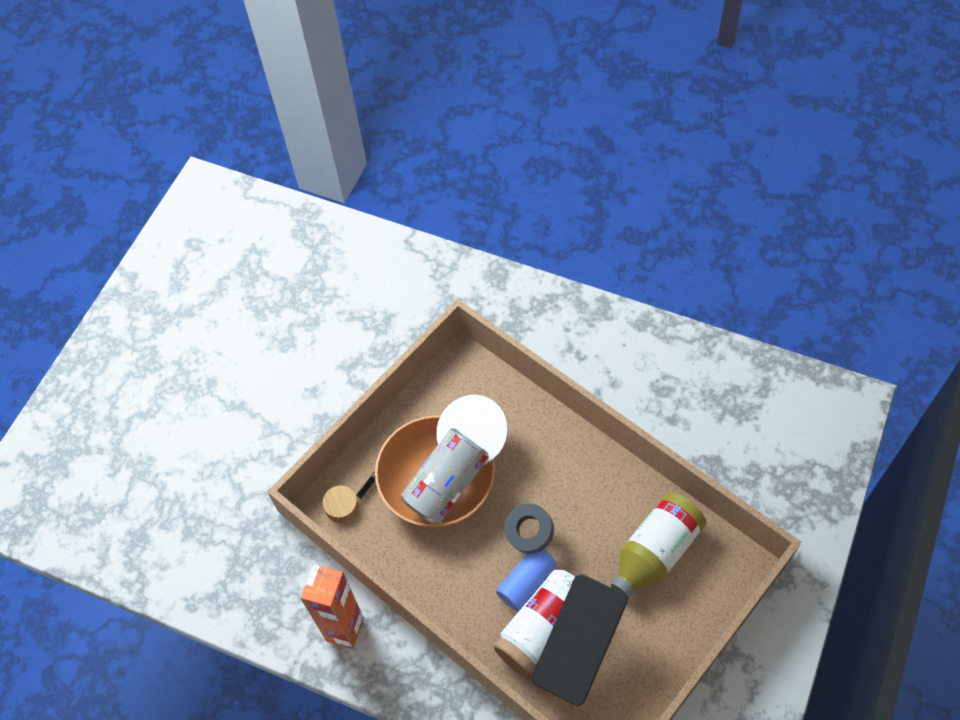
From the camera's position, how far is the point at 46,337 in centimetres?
273.6

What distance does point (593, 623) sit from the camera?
144.9 centimetres

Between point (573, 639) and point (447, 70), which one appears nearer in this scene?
point (573, 639)

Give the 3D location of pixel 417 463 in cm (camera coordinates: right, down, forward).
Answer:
(-9.0, 15.0, 166.5)

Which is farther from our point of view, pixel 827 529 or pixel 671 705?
pixel 827 529

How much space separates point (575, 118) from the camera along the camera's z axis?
9.805ft

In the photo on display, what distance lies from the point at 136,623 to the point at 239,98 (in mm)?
1419

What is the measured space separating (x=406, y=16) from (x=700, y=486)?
2.02 m

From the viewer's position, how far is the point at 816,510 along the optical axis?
161.4 cm

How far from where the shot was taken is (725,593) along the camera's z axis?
61.40 inches

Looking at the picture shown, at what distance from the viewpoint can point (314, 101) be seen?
2563 mm

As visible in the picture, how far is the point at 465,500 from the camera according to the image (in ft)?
5.35

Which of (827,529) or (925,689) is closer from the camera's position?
(827,529)

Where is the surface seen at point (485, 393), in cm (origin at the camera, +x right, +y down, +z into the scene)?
(0.8, 5.0, 172.1)

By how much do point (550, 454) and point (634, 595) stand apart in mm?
237

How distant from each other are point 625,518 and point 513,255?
1.27 m

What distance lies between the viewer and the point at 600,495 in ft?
5.37
